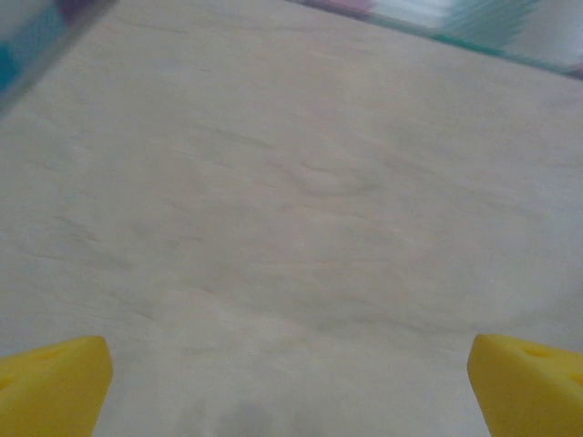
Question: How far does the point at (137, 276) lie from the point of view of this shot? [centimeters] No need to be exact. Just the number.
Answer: 25

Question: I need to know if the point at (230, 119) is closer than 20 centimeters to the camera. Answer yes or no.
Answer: No

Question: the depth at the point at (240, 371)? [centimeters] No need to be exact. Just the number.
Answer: 23

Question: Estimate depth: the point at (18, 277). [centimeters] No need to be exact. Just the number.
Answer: 24

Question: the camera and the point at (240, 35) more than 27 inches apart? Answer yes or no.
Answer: No

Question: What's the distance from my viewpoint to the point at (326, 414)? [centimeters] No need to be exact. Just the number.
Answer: 22

